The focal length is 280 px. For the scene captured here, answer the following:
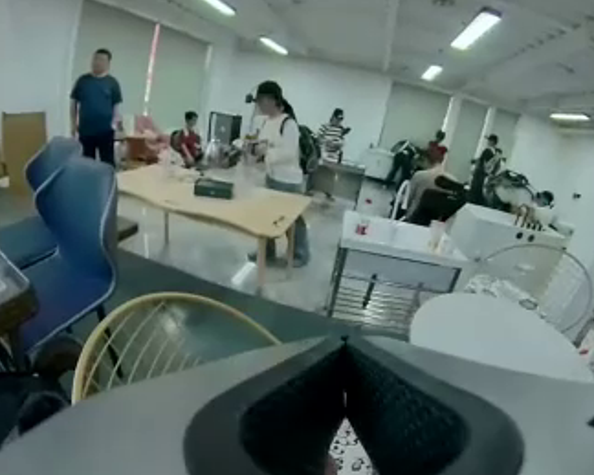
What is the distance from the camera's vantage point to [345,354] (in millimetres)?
105

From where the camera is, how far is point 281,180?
7.337 ft

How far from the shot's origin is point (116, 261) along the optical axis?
2.843 ft

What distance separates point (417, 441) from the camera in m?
0.07

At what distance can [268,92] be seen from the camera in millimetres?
1984

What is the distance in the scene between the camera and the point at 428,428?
0.07 metres

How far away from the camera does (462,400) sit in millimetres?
62
